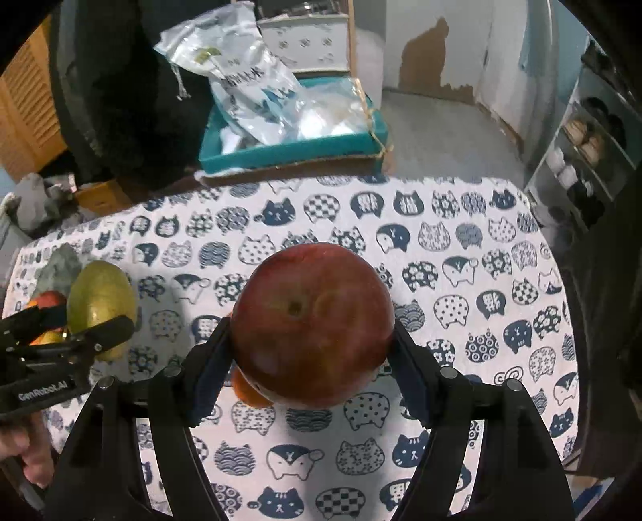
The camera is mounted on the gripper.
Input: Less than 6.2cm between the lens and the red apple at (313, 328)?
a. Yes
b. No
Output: b. No
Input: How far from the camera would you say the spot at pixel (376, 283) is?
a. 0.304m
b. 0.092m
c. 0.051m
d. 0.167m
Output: b. 0.092m
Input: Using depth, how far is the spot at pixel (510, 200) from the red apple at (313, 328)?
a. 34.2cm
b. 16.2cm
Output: a. 34.2cm
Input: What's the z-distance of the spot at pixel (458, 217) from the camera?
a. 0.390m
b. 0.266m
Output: b. 0.266m
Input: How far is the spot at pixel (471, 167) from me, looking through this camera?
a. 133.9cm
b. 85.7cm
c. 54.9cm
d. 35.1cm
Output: b. 85.7cm
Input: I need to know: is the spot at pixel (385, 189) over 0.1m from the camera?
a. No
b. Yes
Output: b. Yes
